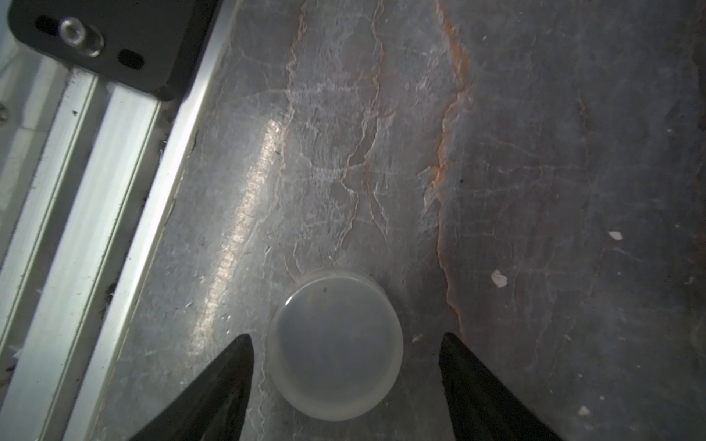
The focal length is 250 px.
From where this photo was taken, how far away is the spot at (528, 256) (centimeters)? Reply in plain English.
11.5 cm, roughly.

depth of the spot at (312, 426)
Report lengths in centimeters. Reply in plain English.
Roughly 11.3 cm from the viewpoint.

Measure how far the spot at (528, 256) and the spot at (312, 426) are from each other. Report lengths in centimeters. Reply in plain English.
Best guess: 12.4 cm.

The spot at (477, 118) — depth (centimeters)? Reply in plain English.
It's 11.5 cm away.

camera to the spot at (193, 182) distance pls
Report lengths in centimeters. Reply in plain English.
About 11.2 cm.

What is the direct line distance between the spot at (193, 182) and the spot at (511, 154) (centimeters)? Reply in plain English.
Approximately 14.7 cm.

